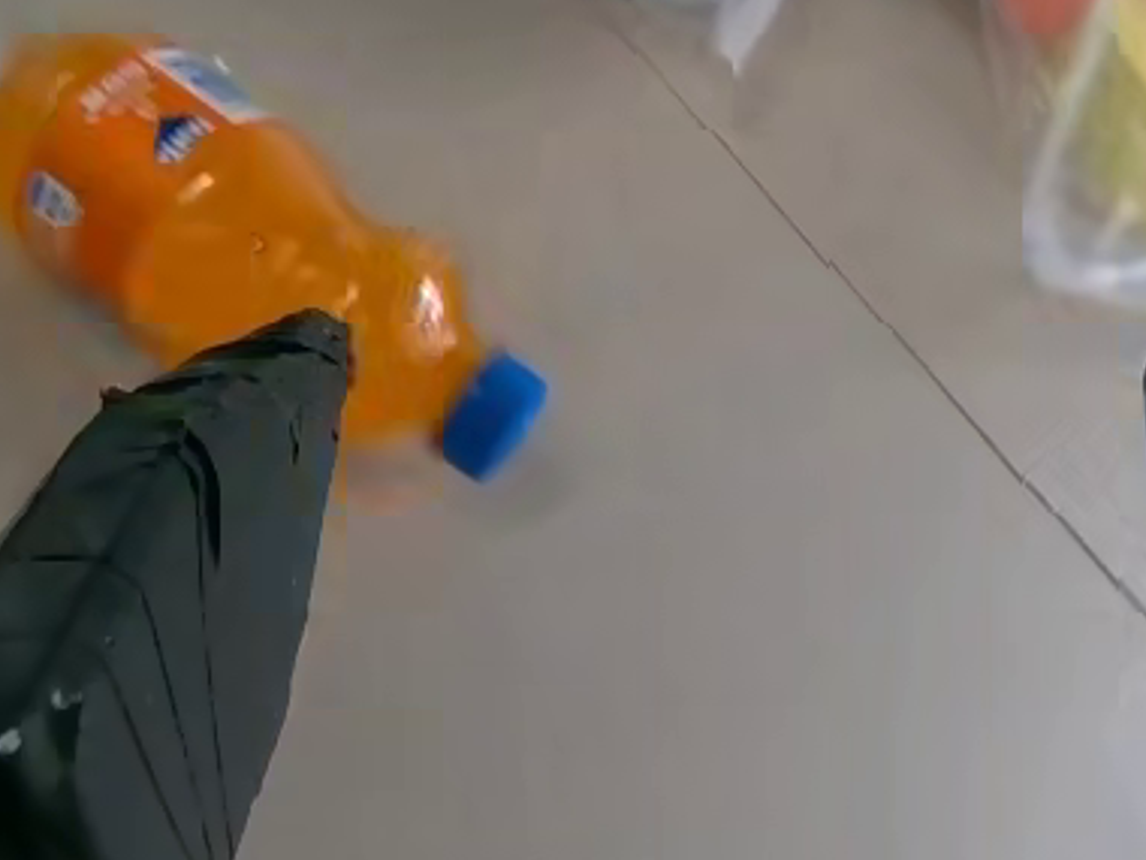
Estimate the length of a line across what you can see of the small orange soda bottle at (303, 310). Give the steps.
Real span ≈ 15.0 cm
Edges: (10, 60), (492, 471)
Apparent span = √((492 − 10)² + (471 − 60)²) = 633 px
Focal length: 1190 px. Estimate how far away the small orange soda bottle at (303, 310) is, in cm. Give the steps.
Distance from the camera = focal length × real span ÷ apparent span = 1190 × 15.0 ÷ 633 = 28.2 cm
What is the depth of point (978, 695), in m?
0.296
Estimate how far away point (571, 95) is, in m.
0.414
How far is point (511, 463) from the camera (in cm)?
29.7
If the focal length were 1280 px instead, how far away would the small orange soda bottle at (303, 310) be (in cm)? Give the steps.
Distance from the camera = focal length × real span ÷ apparent span = 1280 × 15.0 ÷ 633 = 30.3 cm
